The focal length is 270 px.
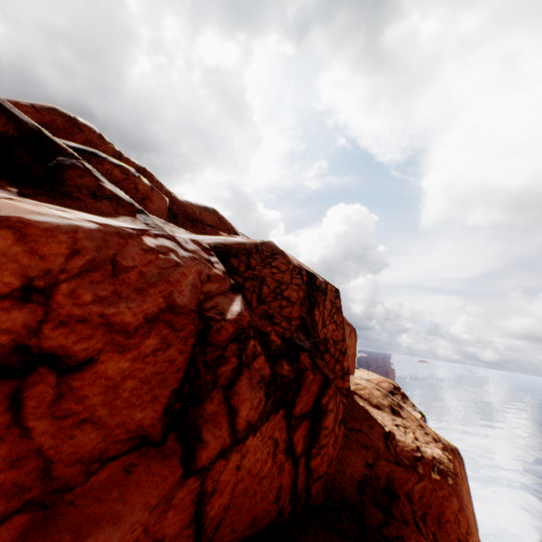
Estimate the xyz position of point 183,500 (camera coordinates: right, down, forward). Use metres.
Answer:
(-1.51, 3.96, 4.67)

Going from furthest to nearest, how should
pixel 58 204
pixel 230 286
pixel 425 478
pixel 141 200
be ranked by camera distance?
1. pixel 141 200
2. pixel 425 478
3. pixel 58 204
4. pixel 230 286

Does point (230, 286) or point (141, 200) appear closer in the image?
point (230, 286)

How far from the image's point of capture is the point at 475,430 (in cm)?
7369

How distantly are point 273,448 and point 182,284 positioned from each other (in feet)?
14.8

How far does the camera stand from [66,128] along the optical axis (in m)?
16.8

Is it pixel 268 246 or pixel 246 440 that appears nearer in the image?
pixel 246 440

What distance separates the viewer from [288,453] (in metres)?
7.11

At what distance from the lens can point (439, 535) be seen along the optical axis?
32.9 feet

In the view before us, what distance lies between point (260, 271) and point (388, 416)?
11674 millimetres

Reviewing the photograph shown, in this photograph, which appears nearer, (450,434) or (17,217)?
(17,217)

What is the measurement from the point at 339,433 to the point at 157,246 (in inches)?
348

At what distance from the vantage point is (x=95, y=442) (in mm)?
4371

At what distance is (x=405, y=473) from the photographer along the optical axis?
34.8 ft

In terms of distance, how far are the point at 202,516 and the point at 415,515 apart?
968 centimetres

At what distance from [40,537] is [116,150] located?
21317 mm

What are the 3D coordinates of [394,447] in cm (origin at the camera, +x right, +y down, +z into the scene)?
(521, 747, 1147)

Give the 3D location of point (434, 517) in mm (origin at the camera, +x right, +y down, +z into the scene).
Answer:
(6138, 9263, 10203)

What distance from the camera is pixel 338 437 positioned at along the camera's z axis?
9602 mm

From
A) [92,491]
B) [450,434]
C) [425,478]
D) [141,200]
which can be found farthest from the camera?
[450,434]

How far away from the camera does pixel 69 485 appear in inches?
159

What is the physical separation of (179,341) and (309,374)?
3790mm

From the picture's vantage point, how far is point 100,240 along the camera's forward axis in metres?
4.43
